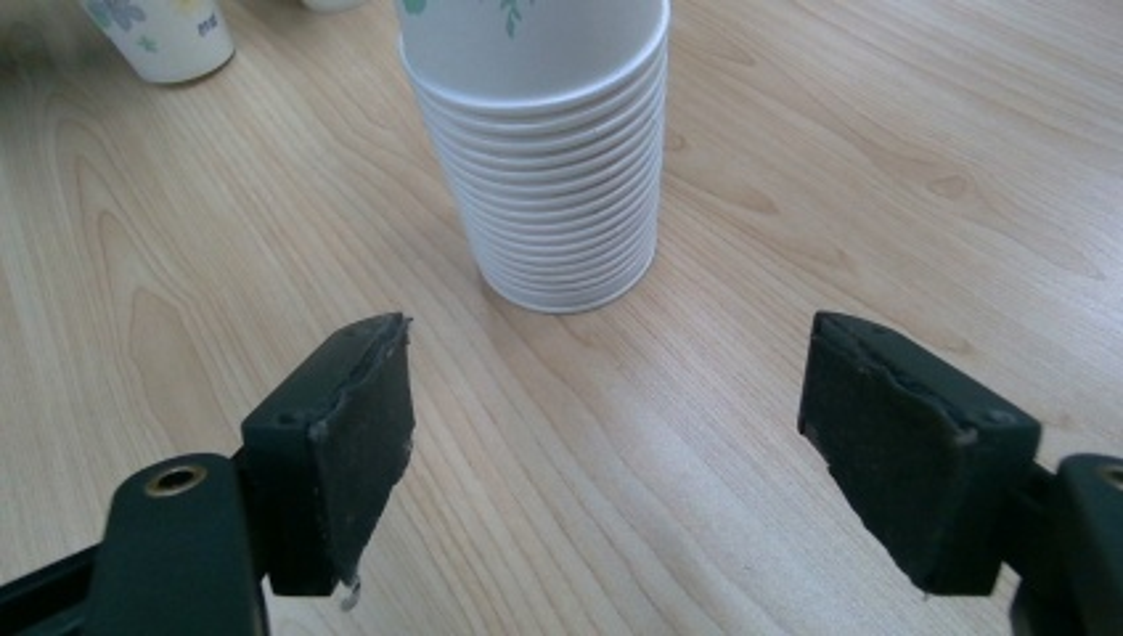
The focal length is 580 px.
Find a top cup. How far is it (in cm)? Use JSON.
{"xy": [525, 56], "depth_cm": 12.7}
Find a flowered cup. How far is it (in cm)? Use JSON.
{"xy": [170, 33], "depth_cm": 29.1}
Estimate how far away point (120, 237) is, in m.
0.261
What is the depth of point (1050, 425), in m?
0.177
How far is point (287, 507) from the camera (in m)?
0.066
